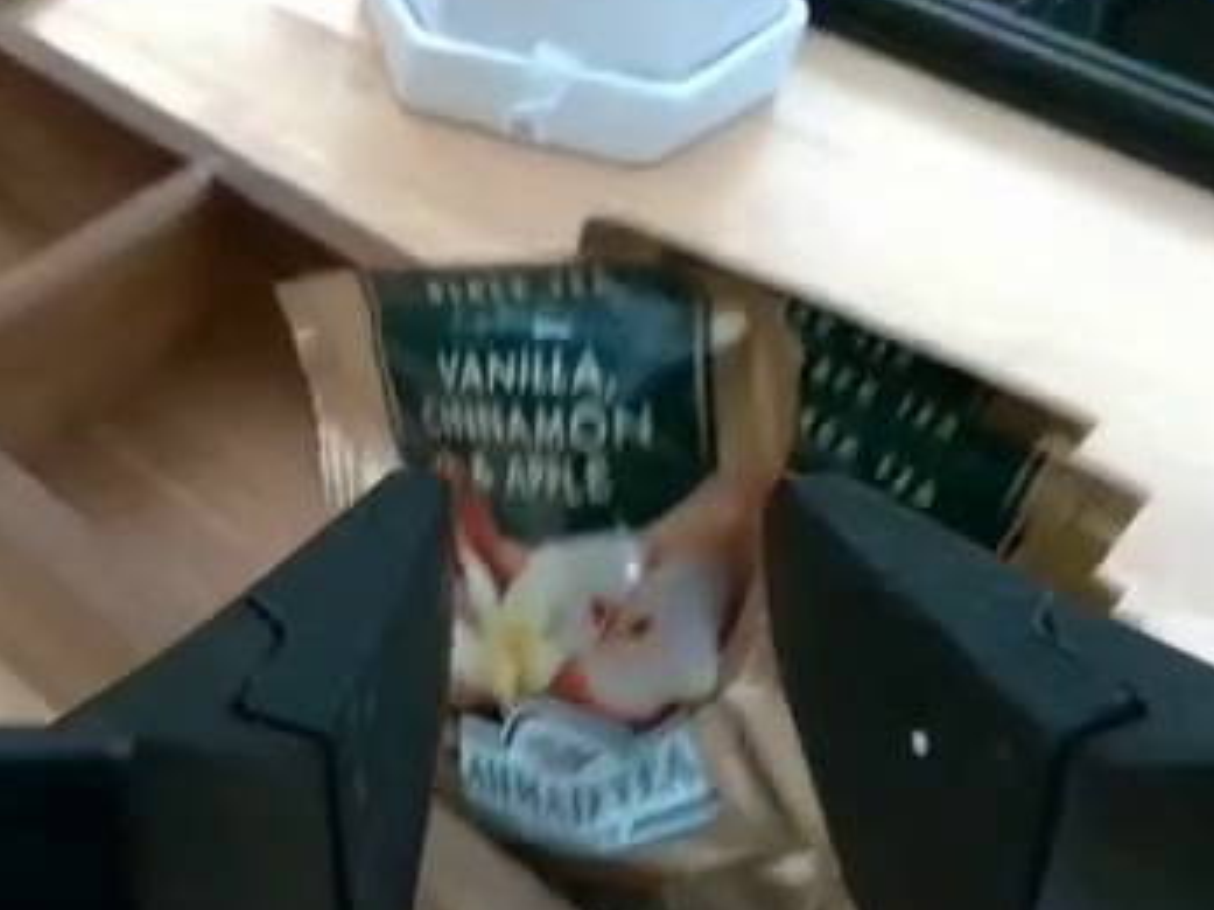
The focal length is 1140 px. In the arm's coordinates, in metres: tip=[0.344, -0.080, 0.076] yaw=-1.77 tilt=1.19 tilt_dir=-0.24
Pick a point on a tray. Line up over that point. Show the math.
Tray: at (85, 470)
Where the gripper would land: (581, 616)
Offset right in the picture ~ -0.079 m
Offset up in the picture ~ 0.064 m
Picture right, in the arm's axes = (cos(yaw), sin(yaw)) = (cos(-1.77), sin(-1.77)) = (-0.198, -0.980)
Picture up, in the arm's axes = (-sin(yaw), cos(yaw)) = (0.980, -0.198)
Move = offset right * picture right + offset up * picture up = -0.079 * (-0.198, -0.980) + 0.064 * (0.980, -0.198) = (0.078, 0.065) m
New position = tip + move = (0.344, -0.080) + (0.078, 0.065) = (0.422, -0.015) m
Distance to move = sqrt(0.078**2 + 0.065**2) = 0.102 m
Lined up before moving (within 0.02 m)? 0.102 >= 0.02, so no
